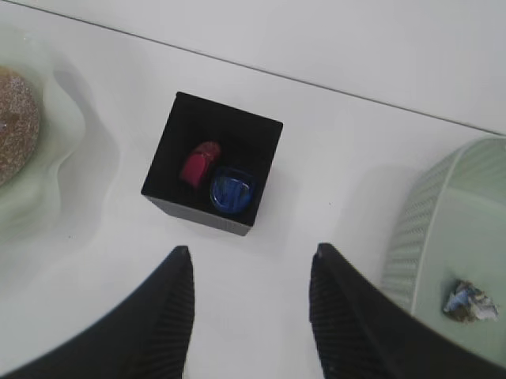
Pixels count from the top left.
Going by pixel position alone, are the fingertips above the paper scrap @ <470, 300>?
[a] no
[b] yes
b

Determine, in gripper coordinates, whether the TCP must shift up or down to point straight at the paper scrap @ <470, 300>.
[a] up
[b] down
b

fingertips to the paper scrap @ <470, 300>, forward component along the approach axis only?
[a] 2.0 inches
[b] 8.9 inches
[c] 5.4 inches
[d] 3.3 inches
c

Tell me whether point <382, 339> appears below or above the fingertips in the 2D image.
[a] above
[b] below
b

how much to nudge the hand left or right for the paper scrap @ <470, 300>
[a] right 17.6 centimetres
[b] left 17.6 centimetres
a

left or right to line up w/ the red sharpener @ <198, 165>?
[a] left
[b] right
a

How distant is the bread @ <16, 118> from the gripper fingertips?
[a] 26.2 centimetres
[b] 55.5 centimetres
a

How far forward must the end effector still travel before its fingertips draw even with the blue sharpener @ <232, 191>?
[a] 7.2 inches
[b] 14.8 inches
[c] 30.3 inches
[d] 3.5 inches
a

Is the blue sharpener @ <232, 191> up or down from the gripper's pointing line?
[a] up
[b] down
b

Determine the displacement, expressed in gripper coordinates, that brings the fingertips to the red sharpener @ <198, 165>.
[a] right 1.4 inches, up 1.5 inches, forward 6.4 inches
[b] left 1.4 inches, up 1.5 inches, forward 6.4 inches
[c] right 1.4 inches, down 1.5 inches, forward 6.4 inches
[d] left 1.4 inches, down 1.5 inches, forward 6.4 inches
d

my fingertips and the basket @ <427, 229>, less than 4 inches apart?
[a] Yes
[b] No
b

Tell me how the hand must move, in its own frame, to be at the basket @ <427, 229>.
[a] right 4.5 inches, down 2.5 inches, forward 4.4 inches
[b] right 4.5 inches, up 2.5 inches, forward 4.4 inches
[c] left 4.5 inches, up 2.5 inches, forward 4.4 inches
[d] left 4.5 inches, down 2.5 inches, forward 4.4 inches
a

